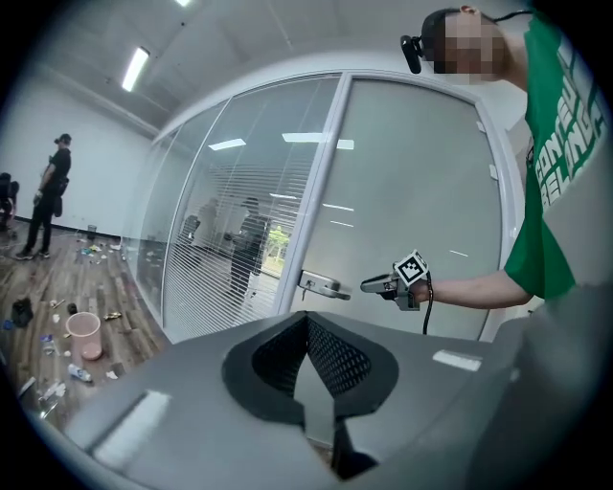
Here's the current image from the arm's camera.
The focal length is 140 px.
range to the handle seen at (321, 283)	56.0 centimeters
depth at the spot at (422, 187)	47.9 centimeters
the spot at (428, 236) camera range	45.8 centimeters
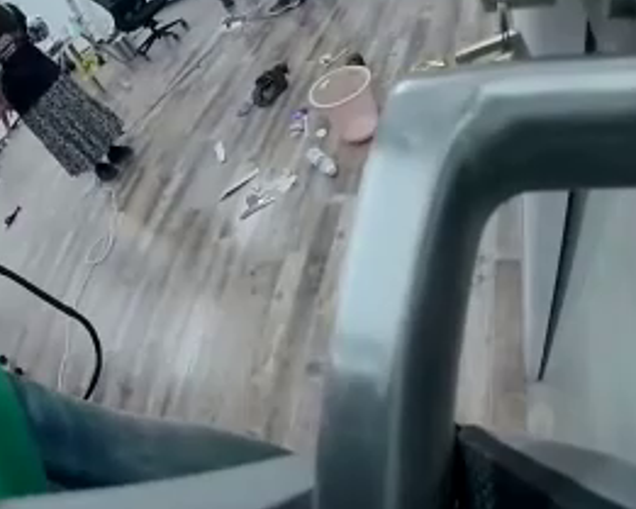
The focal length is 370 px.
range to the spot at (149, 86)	333.5 centimeters
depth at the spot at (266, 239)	157.4 centimeters
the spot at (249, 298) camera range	146.4 centimeters
